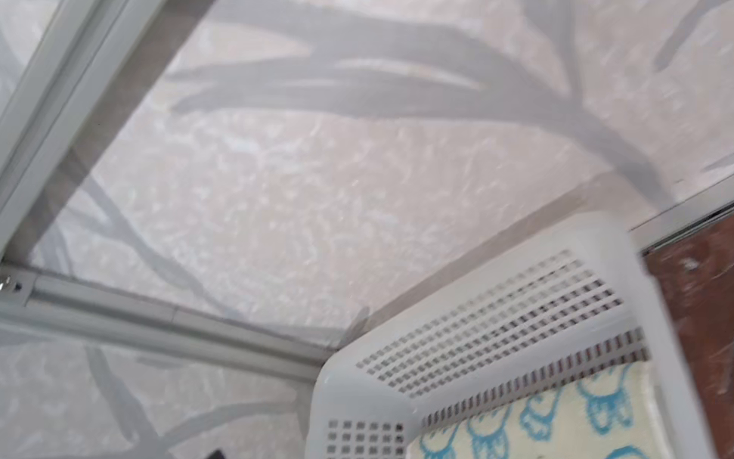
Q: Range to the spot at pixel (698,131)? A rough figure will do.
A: 34 centimetres
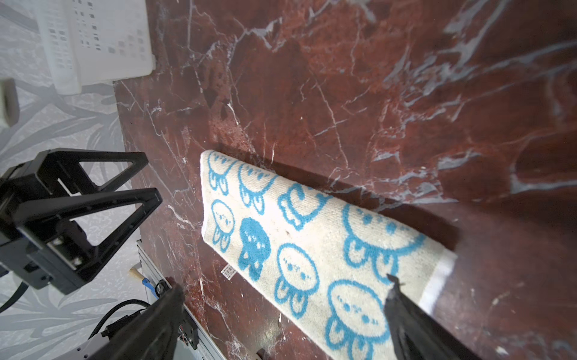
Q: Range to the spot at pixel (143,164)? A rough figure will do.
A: 25 centimetres
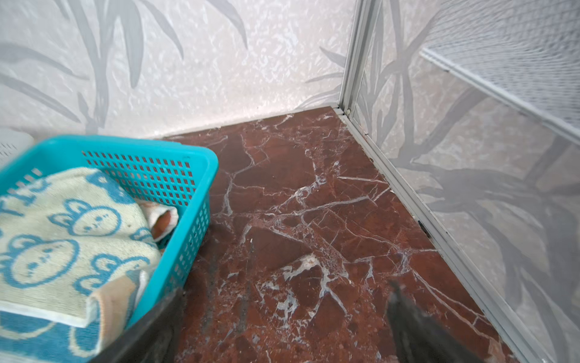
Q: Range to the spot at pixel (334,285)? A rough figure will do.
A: 26 centimetres
